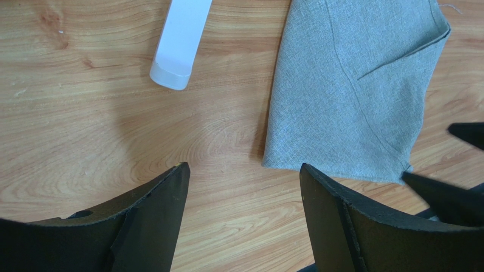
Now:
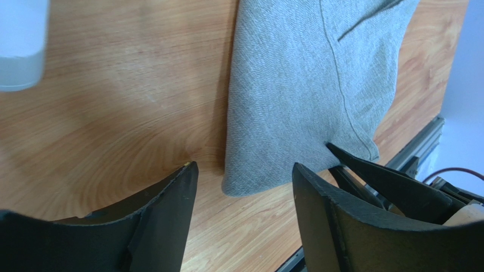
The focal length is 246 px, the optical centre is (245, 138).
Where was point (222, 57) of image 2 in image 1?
[268, 87]
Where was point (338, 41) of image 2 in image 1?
[358, 79]
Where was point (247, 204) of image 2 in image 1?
[283, 191]
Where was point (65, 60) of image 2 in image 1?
[192, 83]
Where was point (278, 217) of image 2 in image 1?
hidden
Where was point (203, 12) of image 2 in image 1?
[259, 62]
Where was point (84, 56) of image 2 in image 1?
[200, 81]
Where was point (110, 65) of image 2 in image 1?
[210, 86]
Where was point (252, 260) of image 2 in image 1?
[287, 243]
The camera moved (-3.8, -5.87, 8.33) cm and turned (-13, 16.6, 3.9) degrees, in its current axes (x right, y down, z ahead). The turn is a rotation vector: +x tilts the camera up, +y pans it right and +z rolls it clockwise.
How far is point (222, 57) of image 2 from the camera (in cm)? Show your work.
Match in image 1: (268, 87)
Lens distortion: small
Corrected for the turn = (268, 87) rotated by (13, -16.6, -3.9) degrees = (189, 24)
Parallax in x = 189 − 222 = -33 px
Pixels from centre = 189 − 245 = -56 px
Depth = (focal length × move right − pixels from centre × move ahead) / parallax = (246 × (-3.8) − (-56) × 8.33) / (-33) = (-934.8 − (-466.48)) / (-33) = -468.32 / (-33) = 14.2 cm
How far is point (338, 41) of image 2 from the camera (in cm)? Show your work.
Match in image 1: (358, 79)
Lens distortion: small
Corrected for the turn = (358, 79) rotated by (13, -16.6, -3.9) degrees = (279, 18)
Parallax in x = 279 − 338 = -59 px
Pixels from centre = 279 − 245 = 34 px
Depth = (focal length × move right − pixels from centre × move ahead) / parallax = (246 × (-3.8) − 34 × 8.33) / (-59) = (-934.8 − 283.22) / (-59) = -1218.02 / (-59) = 20.6 cm
